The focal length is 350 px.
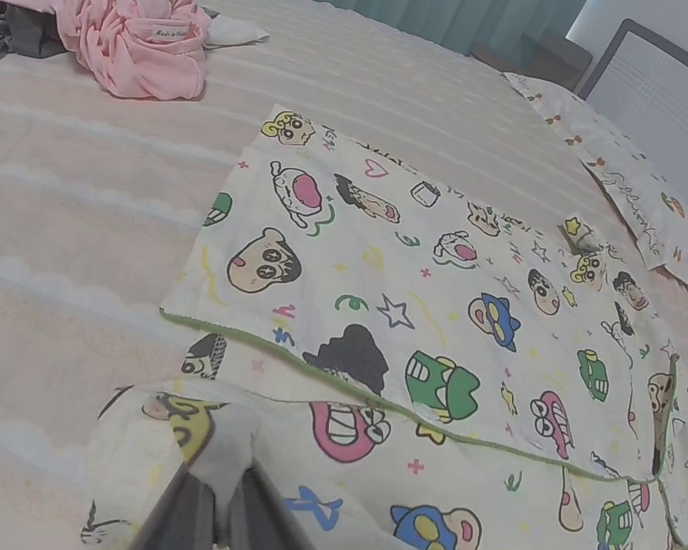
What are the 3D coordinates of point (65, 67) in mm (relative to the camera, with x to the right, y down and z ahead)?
(-284, -236, 269)

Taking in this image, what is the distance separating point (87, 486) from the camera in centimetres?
9.8

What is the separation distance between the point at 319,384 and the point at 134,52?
32.5cm

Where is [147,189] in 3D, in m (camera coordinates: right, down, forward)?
(-0.129, -0.059, 0.209)

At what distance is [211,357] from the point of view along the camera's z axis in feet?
0.522

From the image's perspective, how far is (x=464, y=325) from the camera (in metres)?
0.250

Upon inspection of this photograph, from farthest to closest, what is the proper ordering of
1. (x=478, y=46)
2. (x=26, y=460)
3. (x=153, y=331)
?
(x=478, y=46) → (x=153, y=331) → (x=26, y=460)

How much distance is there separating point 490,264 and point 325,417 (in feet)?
0.721

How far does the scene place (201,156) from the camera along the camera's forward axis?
0.251 metres

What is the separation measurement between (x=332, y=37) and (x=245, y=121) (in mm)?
489

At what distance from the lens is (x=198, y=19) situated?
35.4 centimetres

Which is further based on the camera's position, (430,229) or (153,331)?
(430,229)

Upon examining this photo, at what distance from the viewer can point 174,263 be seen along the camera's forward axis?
182 millimetres

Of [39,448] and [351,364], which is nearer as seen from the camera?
[39,448]

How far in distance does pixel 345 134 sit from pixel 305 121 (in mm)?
62

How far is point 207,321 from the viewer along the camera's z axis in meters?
0.163

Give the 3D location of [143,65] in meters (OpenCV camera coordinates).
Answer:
(-0.174, -0.202, 0.265)

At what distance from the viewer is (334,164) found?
30.3cm

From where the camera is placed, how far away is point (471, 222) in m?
0.339

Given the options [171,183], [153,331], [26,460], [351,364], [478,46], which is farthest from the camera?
[478,46]

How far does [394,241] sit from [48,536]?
0.876 feet

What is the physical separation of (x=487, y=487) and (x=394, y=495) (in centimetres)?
6.1

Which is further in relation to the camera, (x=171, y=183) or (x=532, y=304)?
(x=532, y=304)
